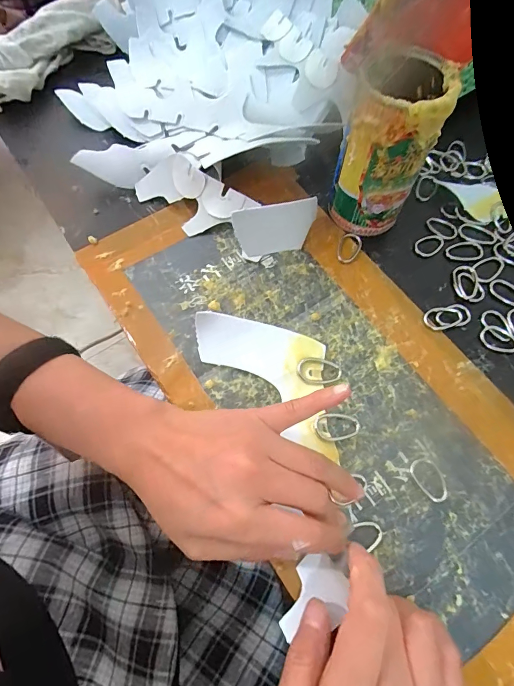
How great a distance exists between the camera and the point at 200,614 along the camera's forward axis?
1.230 feet

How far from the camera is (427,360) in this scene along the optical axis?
12.04 inches

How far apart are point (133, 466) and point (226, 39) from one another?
44.3 centimetres

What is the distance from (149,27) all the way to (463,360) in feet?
1.61

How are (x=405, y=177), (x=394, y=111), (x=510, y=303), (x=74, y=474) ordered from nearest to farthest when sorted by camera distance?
1. (x=394, y=111)
2. (x=405, y=177)
3. (x=510, y=303)
4. (x=74, y=474)

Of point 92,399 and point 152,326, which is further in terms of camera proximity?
point 152,326

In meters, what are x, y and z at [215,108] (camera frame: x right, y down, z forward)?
(-0.041, -0.233, 0.389)

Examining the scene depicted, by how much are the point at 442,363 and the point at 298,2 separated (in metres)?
0.40

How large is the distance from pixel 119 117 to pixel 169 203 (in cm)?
12.2

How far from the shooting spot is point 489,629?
0.23 metres

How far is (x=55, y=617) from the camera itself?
0.29m

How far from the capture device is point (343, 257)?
0.35 m

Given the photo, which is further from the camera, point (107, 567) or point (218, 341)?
point (107, 567)

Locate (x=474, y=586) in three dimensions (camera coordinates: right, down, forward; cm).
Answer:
(13.5, 15.1, 24.2)

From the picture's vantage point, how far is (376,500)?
0.861ft

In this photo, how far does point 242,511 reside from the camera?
8.00 inches

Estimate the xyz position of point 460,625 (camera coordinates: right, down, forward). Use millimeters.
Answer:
(121, 168, 233)

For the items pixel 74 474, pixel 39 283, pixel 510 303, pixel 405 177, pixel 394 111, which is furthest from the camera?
pixel 39 283

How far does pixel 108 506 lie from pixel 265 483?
21.3cm

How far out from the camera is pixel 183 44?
44.1cm

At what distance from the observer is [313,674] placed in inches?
7.63

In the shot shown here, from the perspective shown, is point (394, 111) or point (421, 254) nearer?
point (394, 111)

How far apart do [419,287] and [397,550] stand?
205 mm
